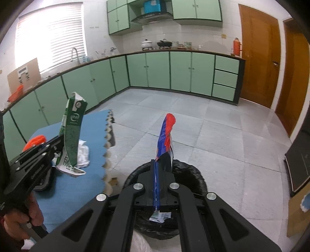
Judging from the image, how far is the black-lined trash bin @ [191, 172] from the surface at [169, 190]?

0.45 m

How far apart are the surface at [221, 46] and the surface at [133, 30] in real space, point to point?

1.96 m

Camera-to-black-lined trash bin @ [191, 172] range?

0.48 m

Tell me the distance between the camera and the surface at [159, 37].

1.96 m

